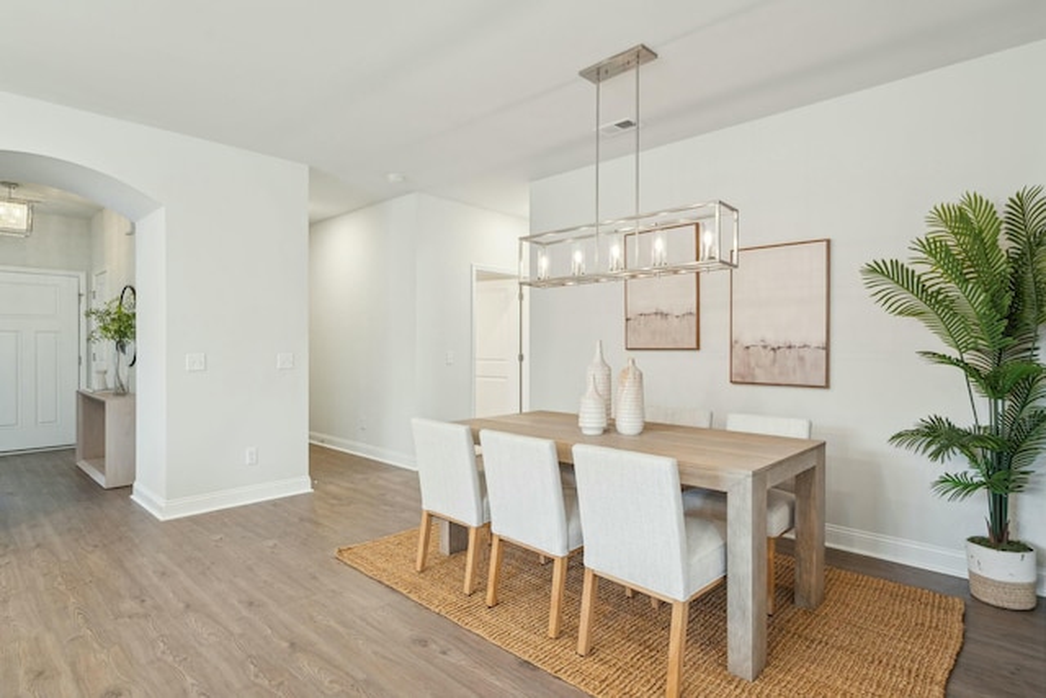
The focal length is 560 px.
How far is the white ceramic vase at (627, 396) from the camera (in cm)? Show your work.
Edges: (629, 358), (629, 435)
True size ~ 38.2 cm
Size in the image = 435 - 358 = 77 px
Distance = focal length * true size / size in the image = 560 * 38.2 / 77 = 277.8 cm
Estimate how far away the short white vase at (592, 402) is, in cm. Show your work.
Edges: (592, 376), (592, 435)
True size ~ 29.3 cm
Size in the image = 435 - 376 = 59 px
Distance = focal length * true size / size in the image = 560 * 29.3 / 59 = 278.1 cm
